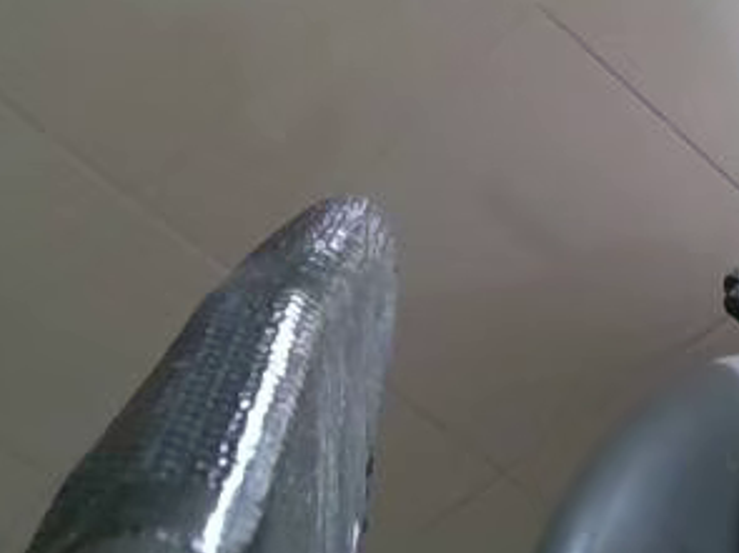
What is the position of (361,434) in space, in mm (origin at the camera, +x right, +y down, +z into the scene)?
(0, 13, 88)

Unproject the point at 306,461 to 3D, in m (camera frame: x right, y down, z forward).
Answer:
(-0.004, 0.012, 0.072)

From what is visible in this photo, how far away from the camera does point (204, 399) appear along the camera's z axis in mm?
68

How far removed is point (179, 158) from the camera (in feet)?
1.921

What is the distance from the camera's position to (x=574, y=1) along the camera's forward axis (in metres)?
0.468

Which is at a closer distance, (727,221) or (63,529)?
(63,529)

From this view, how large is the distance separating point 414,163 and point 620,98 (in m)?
0.117

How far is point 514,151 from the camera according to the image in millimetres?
526

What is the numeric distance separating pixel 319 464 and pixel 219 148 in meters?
0.513

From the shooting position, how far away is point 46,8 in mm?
549

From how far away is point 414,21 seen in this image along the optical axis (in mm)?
497

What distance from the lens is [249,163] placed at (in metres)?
0.575

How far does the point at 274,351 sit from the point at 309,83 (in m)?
0.475

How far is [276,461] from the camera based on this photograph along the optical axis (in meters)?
0.066

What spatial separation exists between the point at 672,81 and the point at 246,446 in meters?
0.454

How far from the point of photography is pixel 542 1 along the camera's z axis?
1.551 feet

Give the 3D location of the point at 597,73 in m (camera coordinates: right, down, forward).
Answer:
(0.112, -0.100, 0.488)

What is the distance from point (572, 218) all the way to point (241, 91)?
18.8cm

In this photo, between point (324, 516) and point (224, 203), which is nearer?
point (324, 516)

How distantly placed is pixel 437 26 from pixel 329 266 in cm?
43.3
